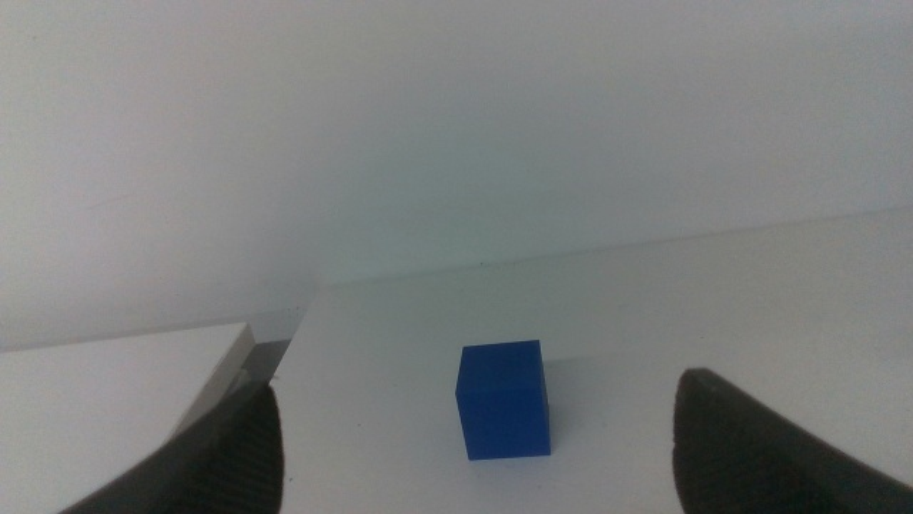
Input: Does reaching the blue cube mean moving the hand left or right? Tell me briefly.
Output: Right, I think.
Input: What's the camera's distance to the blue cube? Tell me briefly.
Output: About 0.371 m from the camera.
